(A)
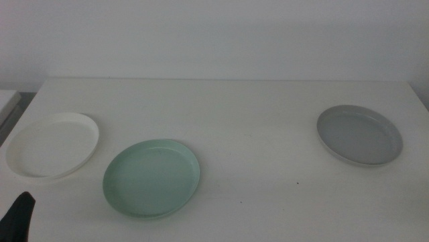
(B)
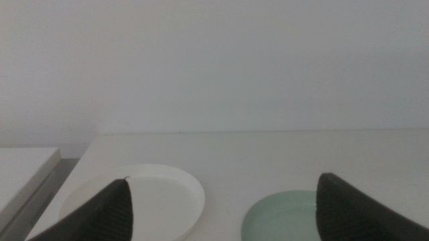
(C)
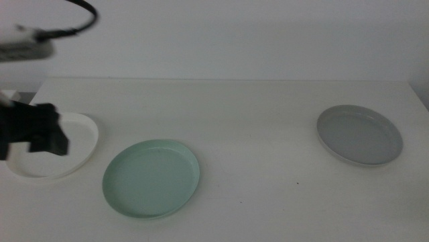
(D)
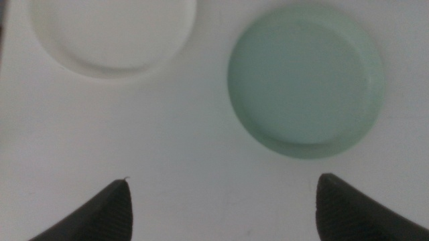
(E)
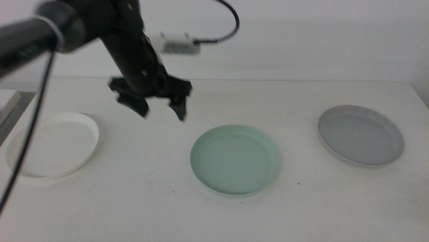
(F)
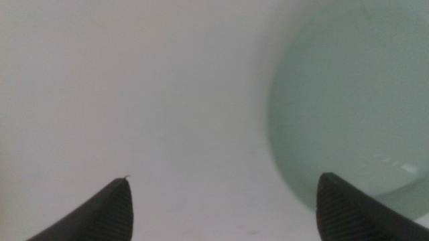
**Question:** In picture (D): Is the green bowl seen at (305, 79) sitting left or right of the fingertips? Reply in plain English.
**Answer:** For alignment with the green bowl seen at (305, 79), the direction of travel is right.

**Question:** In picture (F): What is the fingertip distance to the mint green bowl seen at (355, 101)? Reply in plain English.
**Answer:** Measured at the fingertips, my distance to the mint green bowl seen at (355, 101) is 16.8 centimetres.

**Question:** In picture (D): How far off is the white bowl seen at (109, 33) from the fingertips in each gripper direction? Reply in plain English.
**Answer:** The fingertips will meet the white bowl seen at (109, 33) after a gripper-frame move of 12.5 centimetres to the left, 4.0 centimetres up and 26.7 centimetres forward.

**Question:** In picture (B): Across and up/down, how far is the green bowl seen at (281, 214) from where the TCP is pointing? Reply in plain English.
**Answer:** The gripper is lined up with the green bowl seen at (281, 214) once it moves 9.0 centimetres to the right and 20.1 centimetres down.

